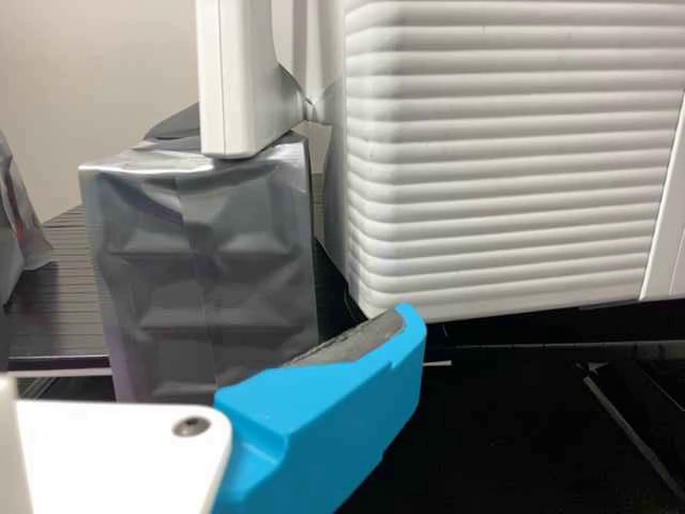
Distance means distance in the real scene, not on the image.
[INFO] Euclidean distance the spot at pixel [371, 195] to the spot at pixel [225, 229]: 6.2cm
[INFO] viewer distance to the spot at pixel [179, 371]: 22.2cm
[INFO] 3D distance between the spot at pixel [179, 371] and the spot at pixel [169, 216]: 7.8cm
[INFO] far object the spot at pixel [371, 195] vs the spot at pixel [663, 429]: The spot at pixel [663, 429]
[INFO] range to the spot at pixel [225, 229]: 19.3cm
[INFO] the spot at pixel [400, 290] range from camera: 19.2cm
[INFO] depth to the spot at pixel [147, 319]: 21.0cm
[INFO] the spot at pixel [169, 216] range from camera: 19.0cm
